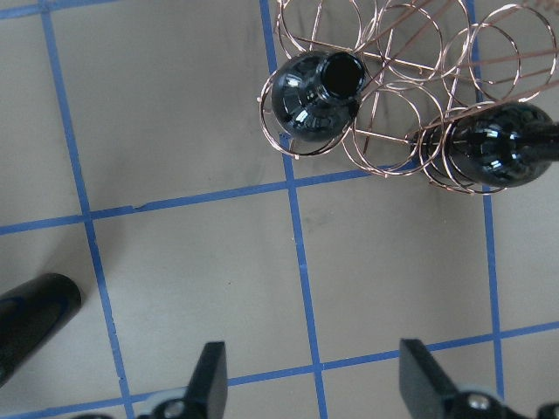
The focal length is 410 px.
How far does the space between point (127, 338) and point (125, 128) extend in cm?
25.5

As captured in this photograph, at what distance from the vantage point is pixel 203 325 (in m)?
0.504

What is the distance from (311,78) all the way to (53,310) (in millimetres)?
359

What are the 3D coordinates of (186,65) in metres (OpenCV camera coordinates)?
(-0.107, -0.163, 0.461)

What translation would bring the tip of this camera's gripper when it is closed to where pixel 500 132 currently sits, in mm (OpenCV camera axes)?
(158, -117, 154)

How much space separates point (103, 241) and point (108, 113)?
150 millimetres

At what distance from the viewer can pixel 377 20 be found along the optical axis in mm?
461

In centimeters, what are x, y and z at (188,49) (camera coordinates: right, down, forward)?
(-10.5, -18.1, 45.8)

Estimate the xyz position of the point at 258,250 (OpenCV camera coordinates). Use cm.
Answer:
(-2.8, 4.9, 49.5)

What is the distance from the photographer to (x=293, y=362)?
1.697 ft

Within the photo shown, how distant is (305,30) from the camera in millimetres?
462

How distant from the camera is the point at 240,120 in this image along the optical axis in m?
0.472

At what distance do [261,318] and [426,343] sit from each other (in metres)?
0.216

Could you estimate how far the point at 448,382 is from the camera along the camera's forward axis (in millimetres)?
119

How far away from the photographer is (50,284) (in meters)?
0.454

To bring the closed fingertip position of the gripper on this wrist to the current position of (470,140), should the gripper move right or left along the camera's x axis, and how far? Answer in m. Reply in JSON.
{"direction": "right", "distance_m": 0.145}

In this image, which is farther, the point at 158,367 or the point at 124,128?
the point at 158,367

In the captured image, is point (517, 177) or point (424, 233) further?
point (424, 233)

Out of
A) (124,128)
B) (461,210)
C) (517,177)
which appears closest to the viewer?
(517,177)

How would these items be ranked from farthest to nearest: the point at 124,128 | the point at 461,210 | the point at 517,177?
the point at 461,210
the point at 124,128
the point at 517,177

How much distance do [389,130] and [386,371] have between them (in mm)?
307

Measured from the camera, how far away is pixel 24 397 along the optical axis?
0.506 metres

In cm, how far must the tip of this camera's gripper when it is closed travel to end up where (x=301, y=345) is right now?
37.3

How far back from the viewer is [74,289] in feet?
1.579

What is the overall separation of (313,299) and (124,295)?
0.231 m

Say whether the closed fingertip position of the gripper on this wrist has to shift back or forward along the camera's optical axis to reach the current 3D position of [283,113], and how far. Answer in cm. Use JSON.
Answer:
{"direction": "forward", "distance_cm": 15.3}
